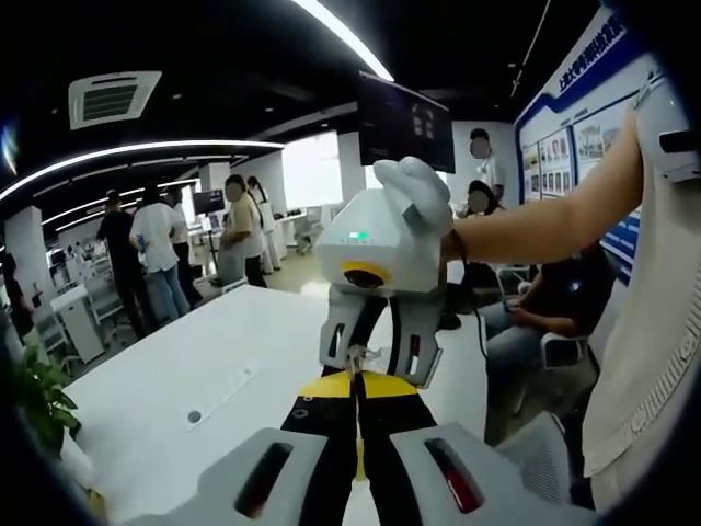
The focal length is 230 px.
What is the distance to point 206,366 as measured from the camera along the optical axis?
0.560 meters

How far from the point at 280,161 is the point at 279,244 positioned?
2.647 m

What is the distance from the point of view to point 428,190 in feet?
0.395

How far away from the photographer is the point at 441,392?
0.448 m

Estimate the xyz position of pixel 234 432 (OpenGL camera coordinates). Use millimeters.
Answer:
(-262, -369, -355)

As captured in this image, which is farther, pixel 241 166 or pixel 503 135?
pixel 241 166

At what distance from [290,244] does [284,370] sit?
4.804 meters

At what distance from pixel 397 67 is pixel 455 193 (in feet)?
8.927

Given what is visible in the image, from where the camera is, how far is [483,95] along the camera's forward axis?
8.487ft

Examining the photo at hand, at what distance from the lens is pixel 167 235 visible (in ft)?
5.828

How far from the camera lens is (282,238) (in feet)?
14.799

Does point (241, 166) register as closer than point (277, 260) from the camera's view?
No

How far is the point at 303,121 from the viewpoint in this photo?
3.971m

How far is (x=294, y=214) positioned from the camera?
503.0 cm

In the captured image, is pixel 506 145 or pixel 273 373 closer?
pixel 273 373

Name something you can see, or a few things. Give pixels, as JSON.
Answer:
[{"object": "blue-framed poster wall", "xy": [575, 143]}]

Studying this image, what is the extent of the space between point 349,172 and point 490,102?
134.64 inches

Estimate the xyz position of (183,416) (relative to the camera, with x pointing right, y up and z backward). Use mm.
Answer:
(-427, -383, -359)
